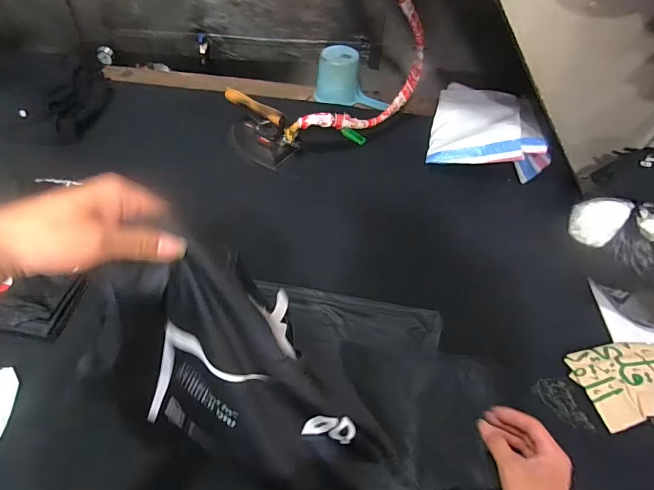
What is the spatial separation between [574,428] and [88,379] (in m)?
0.79

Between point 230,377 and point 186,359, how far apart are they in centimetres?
4.9

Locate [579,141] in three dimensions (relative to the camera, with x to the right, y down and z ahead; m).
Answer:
(0.506, -0.210, 0.839)

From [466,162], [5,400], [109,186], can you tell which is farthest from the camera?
[466,162]

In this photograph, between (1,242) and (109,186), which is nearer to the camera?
(1,242)

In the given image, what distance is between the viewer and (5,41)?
4.338 feet

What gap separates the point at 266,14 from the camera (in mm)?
1421

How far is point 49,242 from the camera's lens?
0.28 m

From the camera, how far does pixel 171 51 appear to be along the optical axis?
5.073ft

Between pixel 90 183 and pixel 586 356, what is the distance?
0.77m

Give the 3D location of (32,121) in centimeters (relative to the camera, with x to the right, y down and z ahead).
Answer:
(-72.1, -30.1, 93.6)

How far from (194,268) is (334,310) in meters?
0.42

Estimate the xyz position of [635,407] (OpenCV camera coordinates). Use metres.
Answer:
(0.475, 0.251, 0.662)

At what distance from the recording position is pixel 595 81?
0.74 meters

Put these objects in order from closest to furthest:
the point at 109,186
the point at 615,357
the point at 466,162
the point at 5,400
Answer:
the point at 109,186 < the point at 5,400 < the point at 615,357 < the point at 466,162

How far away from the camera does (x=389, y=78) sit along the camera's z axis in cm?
154.8

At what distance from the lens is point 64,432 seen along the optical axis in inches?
24.40

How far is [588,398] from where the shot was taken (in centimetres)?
68.2

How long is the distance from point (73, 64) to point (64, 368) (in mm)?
872

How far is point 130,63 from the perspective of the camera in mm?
1494

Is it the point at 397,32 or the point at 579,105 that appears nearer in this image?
the point at 579,105

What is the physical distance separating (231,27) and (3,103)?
80.0 cm

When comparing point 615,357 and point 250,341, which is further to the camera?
point 615,357
